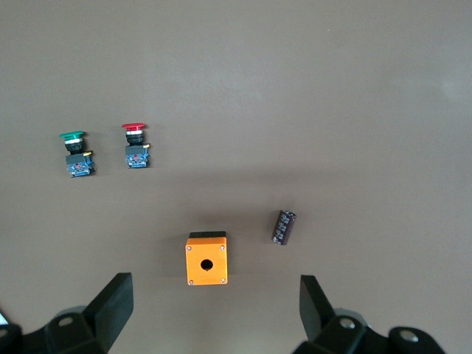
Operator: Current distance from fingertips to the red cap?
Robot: 396 mm
